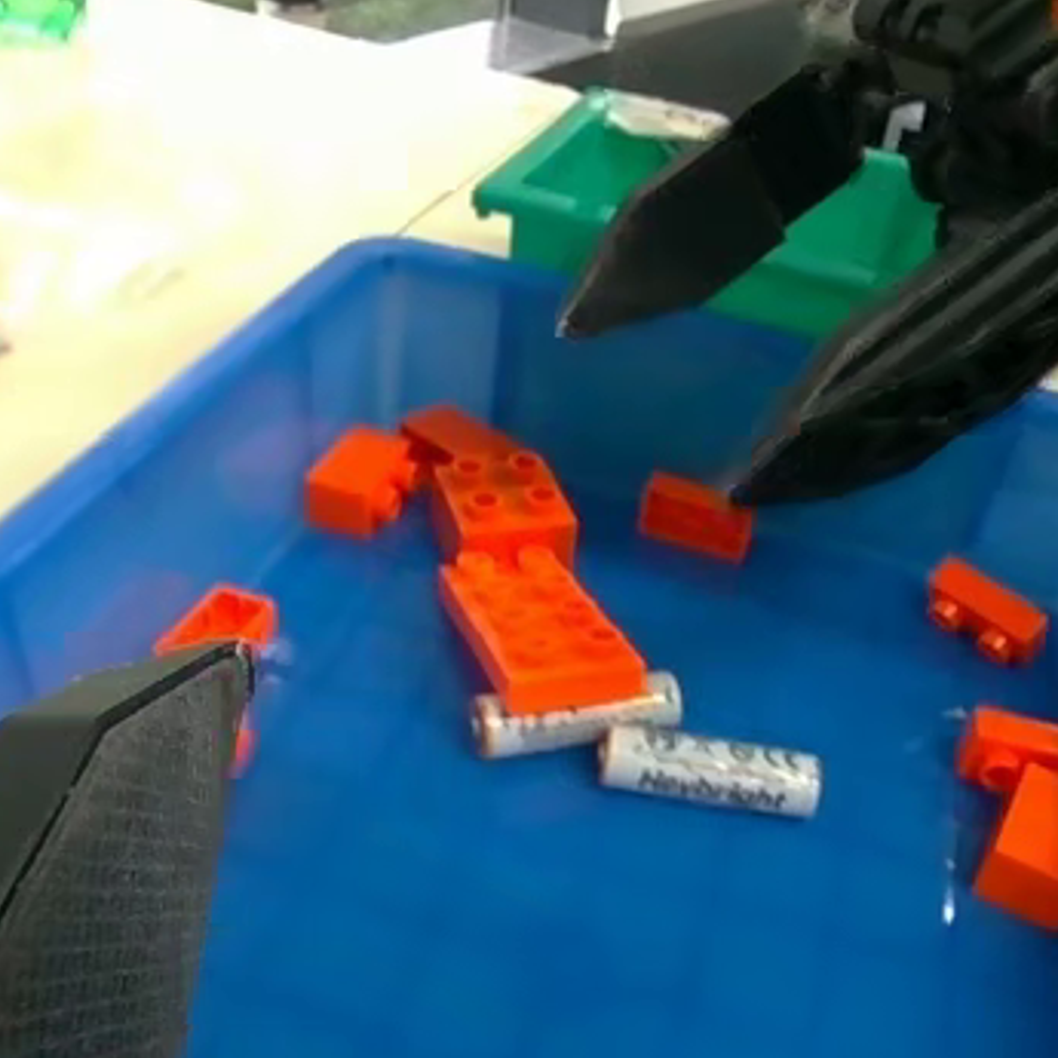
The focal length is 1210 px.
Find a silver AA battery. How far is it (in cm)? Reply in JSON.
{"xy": [648, 759], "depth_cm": 25.5}
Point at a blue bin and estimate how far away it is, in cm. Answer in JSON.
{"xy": [550, 1044], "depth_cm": 21.1}
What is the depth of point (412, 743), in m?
0.265
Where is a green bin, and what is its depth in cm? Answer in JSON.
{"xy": [578, 154], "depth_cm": 40.4}
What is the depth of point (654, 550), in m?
0.334
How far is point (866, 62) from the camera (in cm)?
22.1
